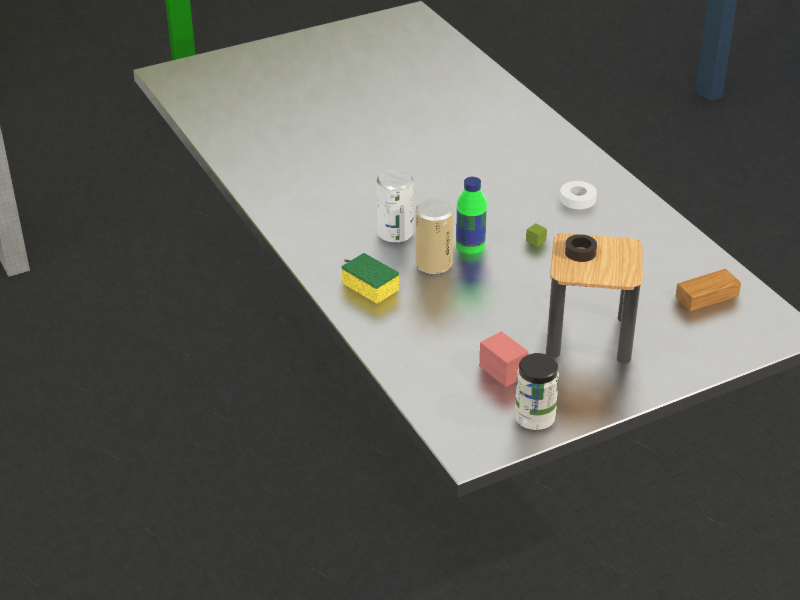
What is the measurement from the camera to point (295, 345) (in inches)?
142.76

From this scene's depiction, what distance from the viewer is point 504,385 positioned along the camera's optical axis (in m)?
2.268

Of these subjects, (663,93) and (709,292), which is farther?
(663,93)

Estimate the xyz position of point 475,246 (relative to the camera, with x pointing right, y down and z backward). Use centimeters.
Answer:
(13.6, -9.6, -254.6)

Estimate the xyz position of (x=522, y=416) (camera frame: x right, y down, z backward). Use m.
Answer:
(0.188, 0.179, -2.174)

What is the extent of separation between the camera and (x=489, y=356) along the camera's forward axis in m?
2.270

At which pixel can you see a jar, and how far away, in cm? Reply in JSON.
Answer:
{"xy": [536, 391], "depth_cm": 213.1}

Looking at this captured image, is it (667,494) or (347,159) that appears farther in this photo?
(667,494)

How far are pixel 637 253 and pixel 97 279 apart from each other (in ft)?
6.494

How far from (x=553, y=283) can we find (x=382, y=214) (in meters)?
0.436

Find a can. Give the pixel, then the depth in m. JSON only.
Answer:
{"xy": [395, 205], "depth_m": 2.528}

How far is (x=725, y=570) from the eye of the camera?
3023 millimetres

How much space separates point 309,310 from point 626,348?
1.571 m

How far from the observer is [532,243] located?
8.451 feet

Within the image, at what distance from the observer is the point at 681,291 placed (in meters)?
2.426

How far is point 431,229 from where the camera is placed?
2.444m

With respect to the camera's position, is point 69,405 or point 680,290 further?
point 69,405

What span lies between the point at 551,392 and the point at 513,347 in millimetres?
148

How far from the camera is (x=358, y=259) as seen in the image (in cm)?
247.8
